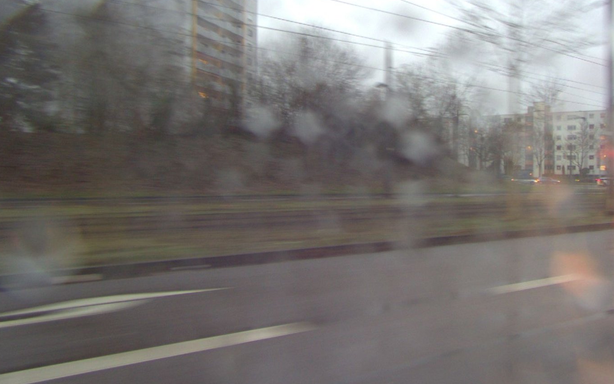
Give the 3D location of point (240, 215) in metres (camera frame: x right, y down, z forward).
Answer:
(-1.68, 0.57, 11.43)

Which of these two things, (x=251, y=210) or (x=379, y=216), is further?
(x=251, y=210)

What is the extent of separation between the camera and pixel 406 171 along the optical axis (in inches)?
1702

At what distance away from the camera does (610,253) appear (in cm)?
612

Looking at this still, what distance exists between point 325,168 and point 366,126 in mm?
11877

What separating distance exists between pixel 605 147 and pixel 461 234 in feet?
27.0

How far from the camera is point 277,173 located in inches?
1372

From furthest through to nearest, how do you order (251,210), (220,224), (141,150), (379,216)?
(141,150) > (251,210) > (379,216) > (220,224)

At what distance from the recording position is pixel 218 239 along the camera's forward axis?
7.76 meters

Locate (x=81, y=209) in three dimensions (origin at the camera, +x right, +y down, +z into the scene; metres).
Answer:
(-6.41, 0.47, 12.93)

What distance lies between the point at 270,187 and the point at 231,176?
3.82 meters

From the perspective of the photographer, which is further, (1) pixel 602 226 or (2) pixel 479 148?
(2) pixel 479 148

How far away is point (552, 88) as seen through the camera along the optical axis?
1228 inches

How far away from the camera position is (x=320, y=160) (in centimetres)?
3981

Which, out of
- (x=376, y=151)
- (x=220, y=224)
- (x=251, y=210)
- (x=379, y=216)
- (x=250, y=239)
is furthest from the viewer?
(x=376, y=151)

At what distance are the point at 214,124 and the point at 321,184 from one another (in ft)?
41.6

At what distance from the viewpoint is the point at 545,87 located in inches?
1225

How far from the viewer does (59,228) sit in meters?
8.71

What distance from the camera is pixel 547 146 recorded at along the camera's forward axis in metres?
31.8

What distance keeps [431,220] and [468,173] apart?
40.8 metres

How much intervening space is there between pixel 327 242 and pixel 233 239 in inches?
66.0

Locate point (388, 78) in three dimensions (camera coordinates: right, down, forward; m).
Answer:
(4.50, -6.01, 24.09)

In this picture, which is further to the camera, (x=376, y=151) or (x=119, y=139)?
(x=376, y=151)
